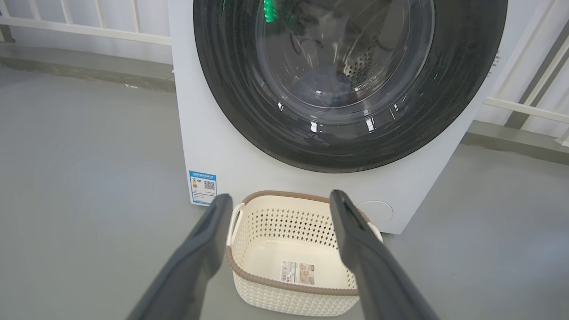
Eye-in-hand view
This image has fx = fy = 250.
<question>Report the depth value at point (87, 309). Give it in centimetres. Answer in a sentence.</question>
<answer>The depth of point (87, 309) is 42.9 centimetres.</answer>
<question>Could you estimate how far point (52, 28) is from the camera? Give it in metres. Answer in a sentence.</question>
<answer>In this image, the depth of point (52, 28) is roughly 1.146 metres.</answer>
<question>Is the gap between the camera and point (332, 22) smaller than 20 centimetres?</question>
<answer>no</answer>
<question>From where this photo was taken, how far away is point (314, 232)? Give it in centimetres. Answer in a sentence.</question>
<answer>The camera is separated from point (314, 232) by 59.3 centimetres.</answer>
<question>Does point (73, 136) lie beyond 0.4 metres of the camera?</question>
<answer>yes</answer>
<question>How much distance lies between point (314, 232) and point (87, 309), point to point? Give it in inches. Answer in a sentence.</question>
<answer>Going straight from point (314, 232) to point (87, 309) covers 18.2 inches.</answer>
